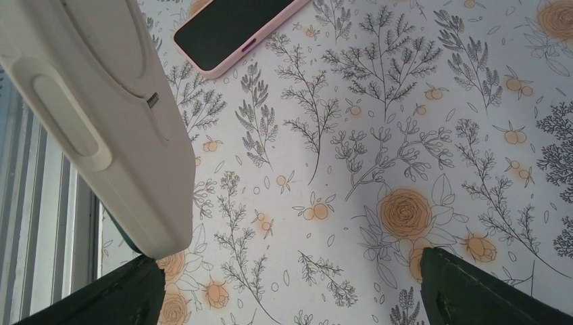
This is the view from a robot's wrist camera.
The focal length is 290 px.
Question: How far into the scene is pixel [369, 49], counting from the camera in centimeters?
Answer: 27.0 centimeters

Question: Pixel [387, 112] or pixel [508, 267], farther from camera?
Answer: pixel [387, 112]

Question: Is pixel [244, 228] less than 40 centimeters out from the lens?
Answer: yes

